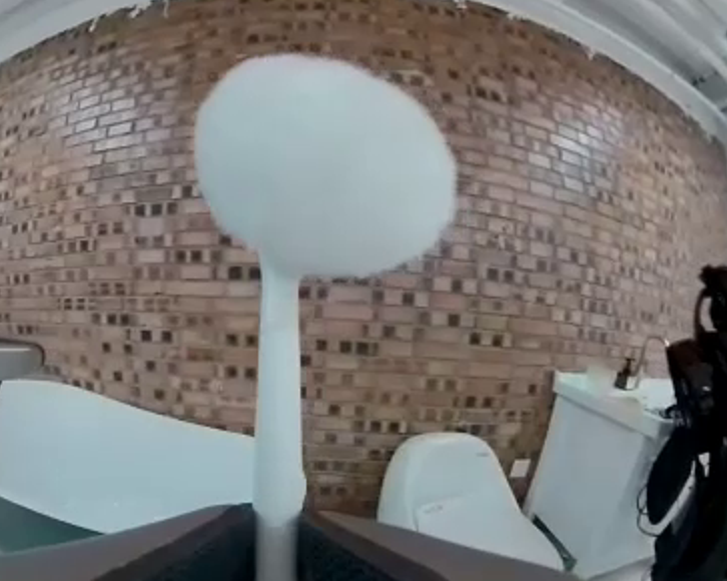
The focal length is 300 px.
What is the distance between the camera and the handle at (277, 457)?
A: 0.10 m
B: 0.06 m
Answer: A
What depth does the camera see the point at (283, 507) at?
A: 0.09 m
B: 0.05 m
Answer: A
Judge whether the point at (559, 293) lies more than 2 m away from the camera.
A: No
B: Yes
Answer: A
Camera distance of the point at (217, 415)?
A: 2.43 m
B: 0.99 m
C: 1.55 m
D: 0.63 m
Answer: B
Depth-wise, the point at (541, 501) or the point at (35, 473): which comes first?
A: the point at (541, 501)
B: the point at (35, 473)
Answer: B
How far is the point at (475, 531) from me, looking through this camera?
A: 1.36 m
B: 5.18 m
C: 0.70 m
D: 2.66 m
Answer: C
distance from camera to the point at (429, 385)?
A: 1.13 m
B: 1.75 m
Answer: A
